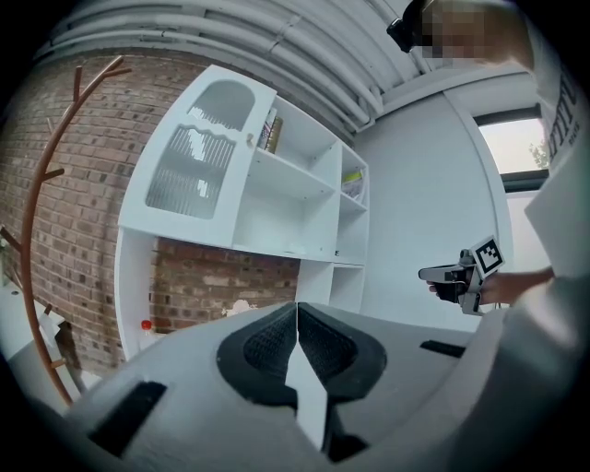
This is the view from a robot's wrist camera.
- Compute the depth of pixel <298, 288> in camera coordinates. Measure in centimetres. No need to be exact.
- Roughly 73 centimetres
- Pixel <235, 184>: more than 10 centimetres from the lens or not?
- Yep
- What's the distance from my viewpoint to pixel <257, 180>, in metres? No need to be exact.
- Roughly 0.60 metres
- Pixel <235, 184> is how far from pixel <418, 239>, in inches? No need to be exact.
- Roughly 42 inches
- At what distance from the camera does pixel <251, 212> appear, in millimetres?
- Roughly 624 millimetres
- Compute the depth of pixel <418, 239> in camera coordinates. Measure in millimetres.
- Roughly 754 millimetres
